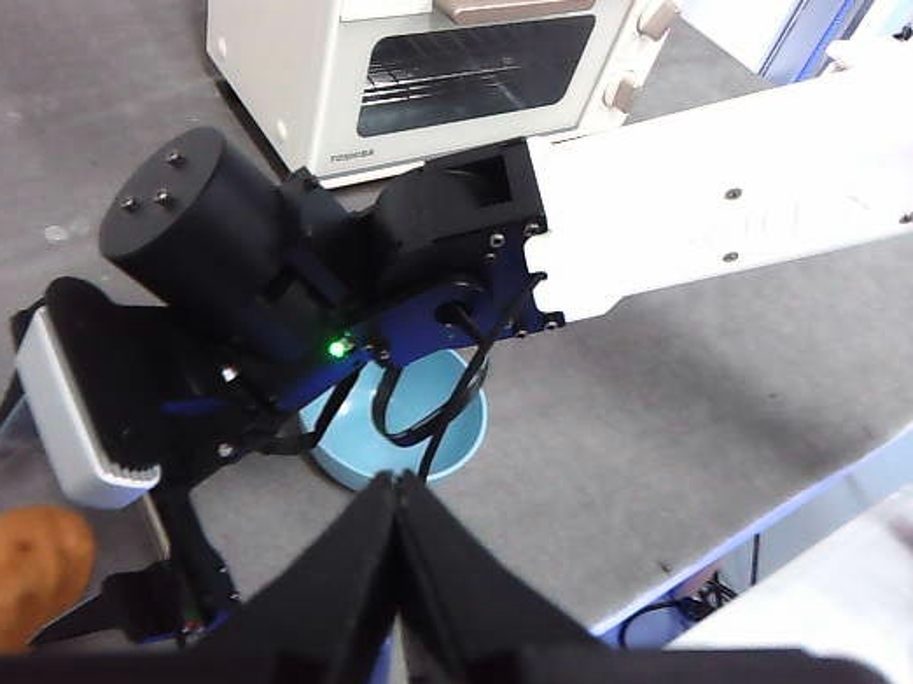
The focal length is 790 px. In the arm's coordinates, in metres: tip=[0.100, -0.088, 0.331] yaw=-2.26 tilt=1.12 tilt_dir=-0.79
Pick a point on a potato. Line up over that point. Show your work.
Potato: at (4, 585)
Where the gripper would land: below the image
Error right in the image ≈ -0.132 m
Error up in the image ≈ 0.109 m
Image right, in the arm's axes = (cos(yaw), sin(yaw)) = (cos(-2.26), sin(-2.26)) = (-0.636, -0.772)
Image up, in the arm's axes = (-sin(yaw), cos(yaw)) = (0.772, -0.636)
Move = error right · image right + error up · image up = -0.132 · (-0.636, -0.772) + 0.109 · (0.772, -0.636) = (0.168, 0.033) m
Goal = tip + move = (0.100, -0.088) + (0.168, 0.033) = (0.268, -0.055) m
Distance to move = √(0.168² + 0.033²) = 0.171 m
Lined up to begin with (within 0.02 m)? 0.171 ≥ 0.02, so no
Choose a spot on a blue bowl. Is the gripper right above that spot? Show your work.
Blue bowl: at (427, 385)
Where the gripper would land: below the image
Error right in the image ≈ 0.080 m
Error up in the image ≈ 0.279 m
Image right, in the arm's axes = (cos(yaw), sin(yaw)) = (cos(-2.26), sin(-2.26)) = (-0.636, -0.772)
Image up, in the arm's axes = (-sin(yaw), cos(yaw)) = (0.772, -0.636)
Move = error right · image right + error up · image up = 0.080 · (-0.636, -0.772) + 0.279 · (0.772, -0.636) = (0.165, -0.239) m
Goal = tip + move = (0.100, -0.088) + (0.165, -0.239) = (0.265, -0.327) m
Distance to move = √(0.165² + (-0.239)²) = 0.290 m
Lined up (within 0.02 m)? 0.290 ≥ 0.02, so no
